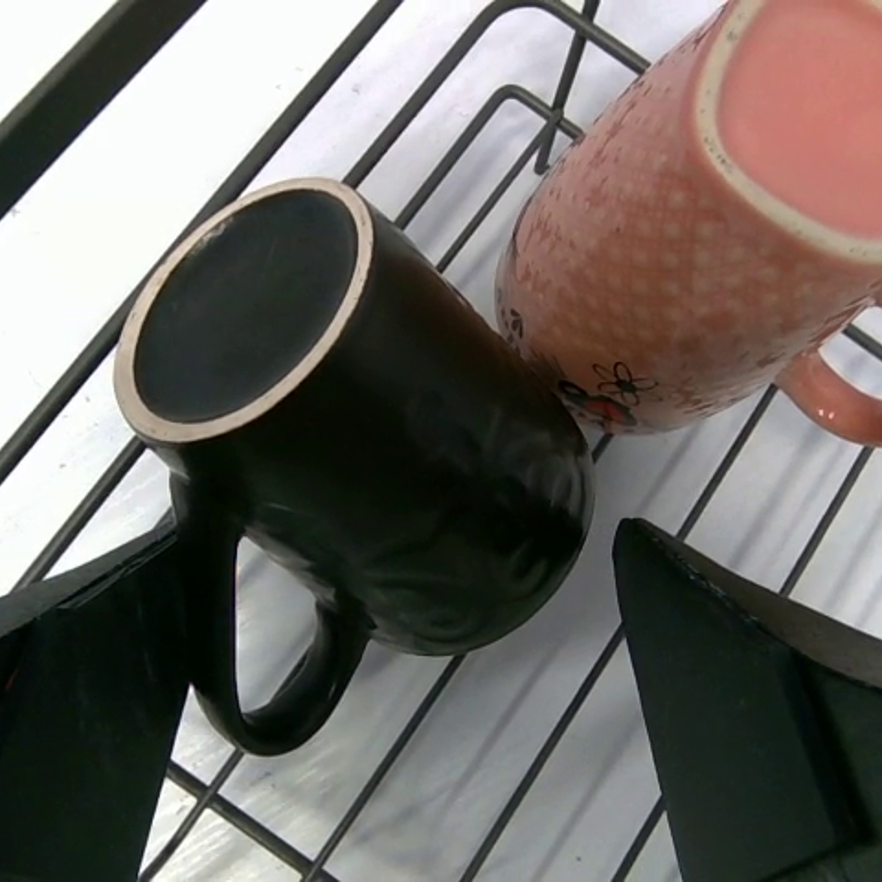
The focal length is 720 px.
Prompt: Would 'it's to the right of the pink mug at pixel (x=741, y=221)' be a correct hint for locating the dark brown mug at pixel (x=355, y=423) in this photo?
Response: no

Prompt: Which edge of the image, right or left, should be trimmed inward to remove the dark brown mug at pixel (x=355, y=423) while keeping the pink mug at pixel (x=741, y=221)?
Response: left

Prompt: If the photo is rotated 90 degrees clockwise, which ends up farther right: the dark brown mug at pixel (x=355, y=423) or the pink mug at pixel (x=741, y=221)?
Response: the pink mug

